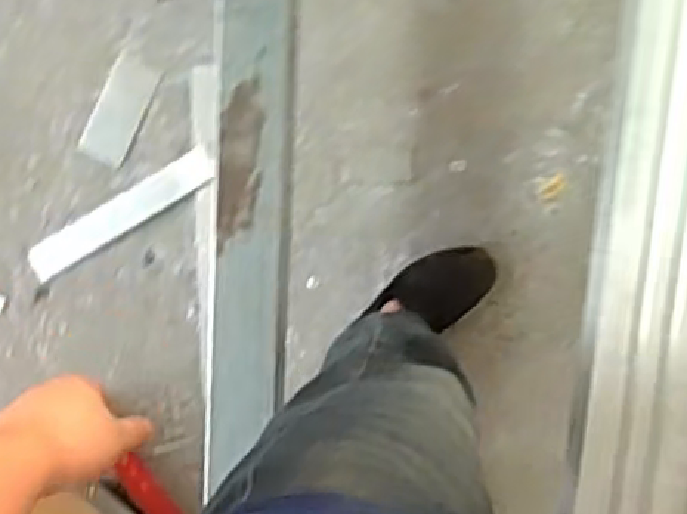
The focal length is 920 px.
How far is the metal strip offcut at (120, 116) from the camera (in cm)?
135.5
